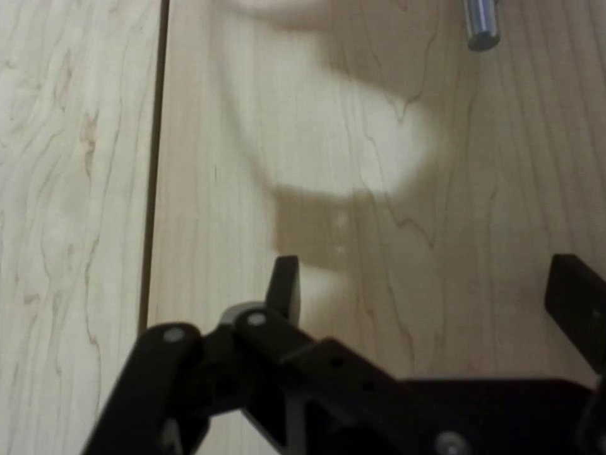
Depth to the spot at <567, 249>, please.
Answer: 16.9 cm
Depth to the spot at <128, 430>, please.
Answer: 8.2 cm
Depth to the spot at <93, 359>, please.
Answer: 25.7 cm
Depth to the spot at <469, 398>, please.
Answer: 8.8 cm
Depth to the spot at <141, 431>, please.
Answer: 8.1 cm
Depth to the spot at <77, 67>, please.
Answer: 30.8 cm
